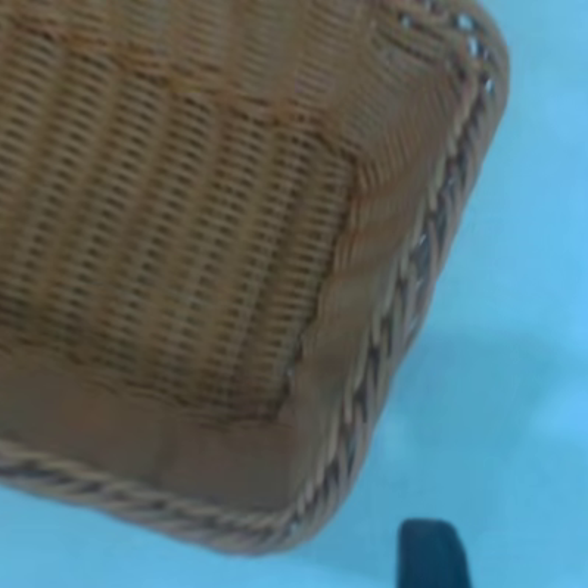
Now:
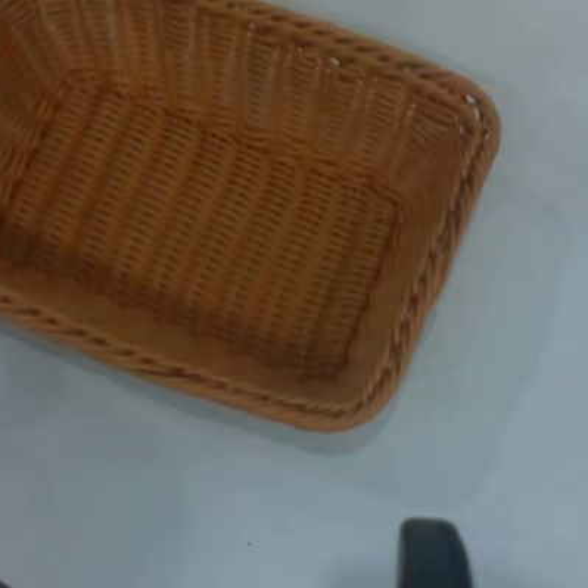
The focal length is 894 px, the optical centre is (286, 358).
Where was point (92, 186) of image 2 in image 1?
out of view
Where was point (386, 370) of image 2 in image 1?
[333, 467]
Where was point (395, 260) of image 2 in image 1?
[353, 251]
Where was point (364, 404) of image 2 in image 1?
[302, 518]
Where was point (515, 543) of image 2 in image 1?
out of view
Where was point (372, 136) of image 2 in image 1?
[315, 66]
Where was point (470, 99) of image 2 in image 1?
[464, 22]
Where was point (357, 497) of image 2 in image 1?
[306, 573]
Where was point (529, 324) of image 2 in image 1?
[540, 328]
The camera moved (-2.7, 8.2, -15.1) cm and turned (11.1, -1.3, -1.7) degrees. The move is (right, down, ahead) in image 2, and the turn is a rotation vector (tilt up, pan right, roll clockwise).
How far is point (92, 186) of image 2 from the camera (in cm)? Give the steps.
In image 1: out of view, so can't triangulate
Depth ~ 53.1 cm
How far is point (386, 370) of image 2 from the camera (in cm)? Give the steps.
In image 1: (333, 467)
Lens distortion: small
Without the rotation = (333, 467) rotated by (-11.1, 1.3, 1.7) degrees = (350, 651)
Shift in y = 651 - 370 = 281 px
Pixels from centre = 651 - 358 = 293 px
Depth = (focal length * move down - pixels from centre * move ahead) / shift = (894 * 8.2 - 293 * (-15.1)) / 281 = (7330.8 - (-4424.3)) / 281 = 11755.1 / 281 = 41.8 cm
